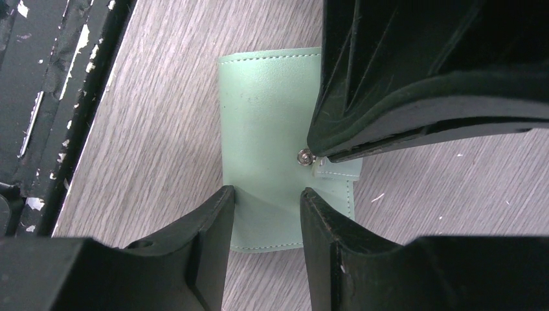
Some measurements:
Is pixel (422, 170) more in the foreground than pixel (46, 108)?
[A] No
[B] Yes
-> A
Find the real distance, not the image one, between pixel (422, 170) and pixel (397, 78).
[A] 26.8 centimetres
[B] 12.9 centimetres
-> B
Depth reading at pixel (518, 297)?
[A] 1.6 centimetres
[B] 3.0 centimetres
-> B
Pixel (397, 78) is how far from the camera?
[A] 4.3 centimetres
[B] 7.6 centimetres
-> B
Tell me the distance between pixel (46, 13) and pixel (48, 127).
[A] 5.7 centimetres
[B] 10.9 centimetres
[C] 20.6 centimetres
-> A
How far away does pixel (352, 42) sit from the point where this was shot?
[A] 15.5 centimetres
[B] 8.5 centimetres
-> B
